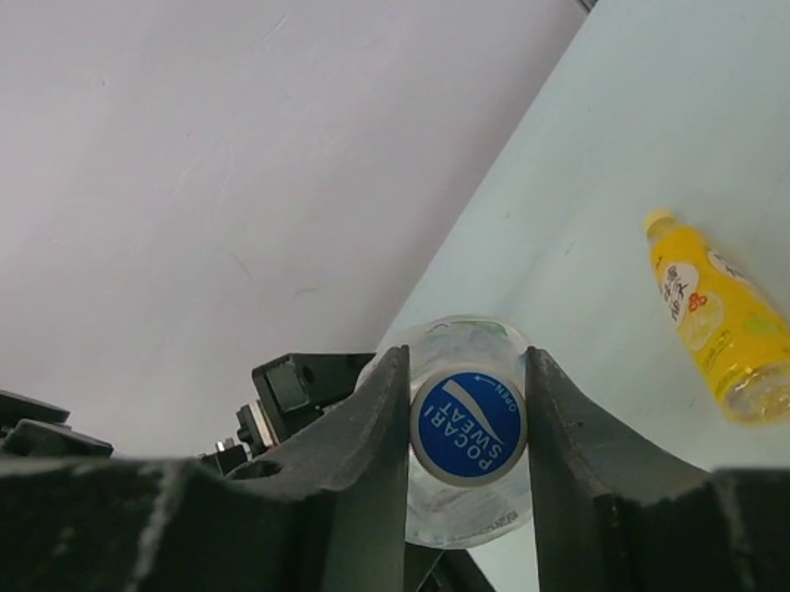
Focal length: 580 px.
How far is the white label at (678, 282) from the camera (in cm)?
46.2
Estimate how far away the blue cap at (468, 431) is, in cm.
14.3
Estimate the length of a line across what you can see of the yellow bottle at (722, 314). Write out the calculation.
Physical size ≈ 6.4 cm
Endpoints: (684, 343), (757, 290)
Apparent size = √((757 − 684)² + (343 − 290)²) = 90 px
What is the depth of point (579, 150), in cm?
71.9
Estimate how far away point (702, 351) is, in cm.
40.8
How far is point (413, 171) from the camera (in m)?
0.85
